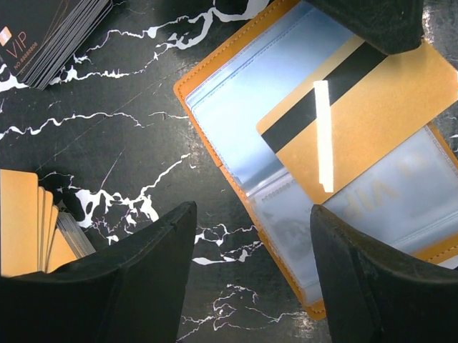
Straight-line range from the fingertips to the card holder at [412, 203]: 7.4 centimeters.
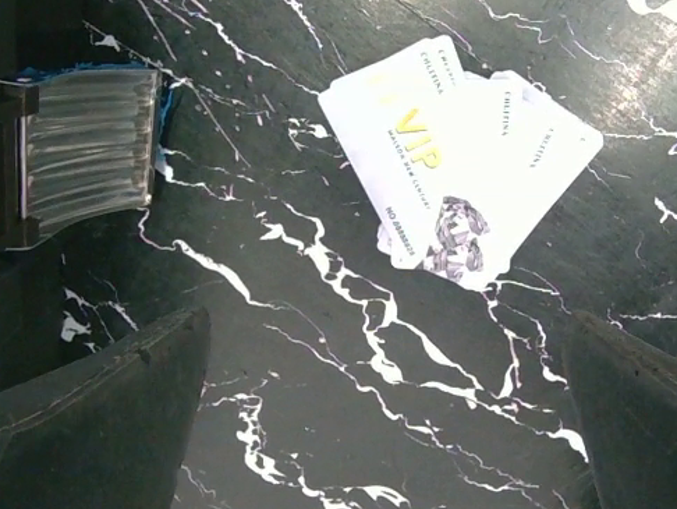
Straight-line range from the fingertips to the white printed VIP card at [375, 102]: 12.9 centimeters.
